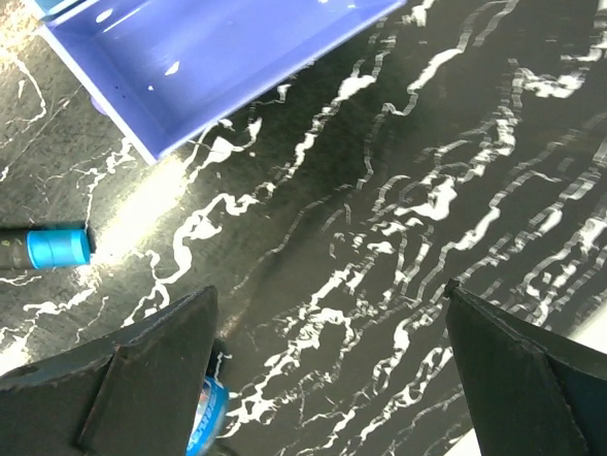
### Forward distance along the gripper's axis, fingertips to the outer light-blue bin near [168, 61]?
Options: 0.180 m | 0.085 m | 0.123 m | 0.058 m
0.180 m

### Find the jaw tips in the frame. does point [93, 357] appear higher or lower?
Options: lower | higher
lower

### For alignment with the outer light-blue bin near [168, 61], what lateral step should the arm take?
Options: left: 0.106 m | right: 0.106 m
left: 0.106 m

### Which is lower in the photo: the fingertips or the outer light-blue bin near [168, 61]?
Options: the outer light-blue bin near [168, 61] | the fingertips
the fingertips

